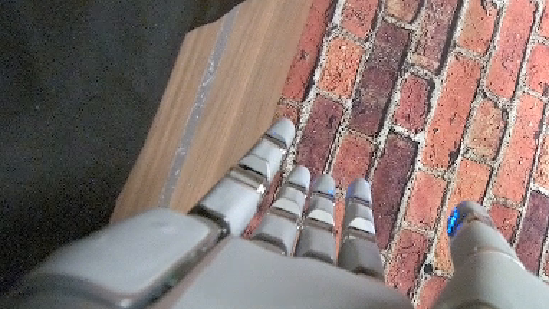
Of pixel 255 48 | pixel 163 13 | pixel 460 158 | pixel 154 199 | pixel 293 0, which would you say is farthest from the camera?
pixel 460 158

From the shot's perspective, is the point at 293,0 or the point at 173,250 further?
the point at 293,0

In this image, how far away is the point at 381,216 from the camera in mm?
511

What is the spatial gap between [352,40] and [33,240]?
505 millimetres

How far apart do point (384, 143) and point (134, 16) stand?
0.438 meters

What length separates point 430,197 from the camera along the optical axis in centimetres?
50.0

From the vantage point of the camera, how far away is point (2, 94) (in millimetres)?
122

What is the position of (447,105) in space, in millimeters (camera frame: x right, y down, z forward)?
(298, -80, 508)

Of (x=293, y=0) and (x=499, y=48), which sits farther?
(x=499, y=48)

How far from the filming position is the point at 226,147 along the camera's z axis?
36.8 centimetres

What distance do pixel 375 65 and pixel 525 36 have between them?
10.76 inches

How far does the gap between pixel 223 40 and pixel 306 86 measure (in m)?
0.279

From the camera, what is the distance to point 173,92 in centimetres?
23.8

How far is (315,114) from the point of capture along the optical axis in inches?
21.27

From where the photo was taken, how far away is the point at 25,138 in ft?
0.436

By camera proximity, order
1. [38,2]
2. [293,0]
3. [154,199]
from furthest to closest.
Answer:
[293,0] → [154,199] → [38,2]

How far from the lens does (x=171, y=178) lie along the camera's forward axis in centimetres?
27.3

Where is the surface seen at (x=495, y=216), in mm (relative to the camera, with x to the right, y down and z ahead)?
(378, 97, 476)

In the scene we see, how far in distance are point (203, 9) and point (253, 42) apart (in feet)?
0.385

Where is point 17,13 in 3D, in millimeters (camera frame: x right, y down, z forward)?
(-73, -38, 119)

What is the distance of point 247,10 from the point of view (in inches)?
12.32

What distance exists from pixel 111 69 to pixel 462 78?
53.1cm

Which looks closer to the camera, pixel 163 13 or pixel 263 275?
pixel 263 275
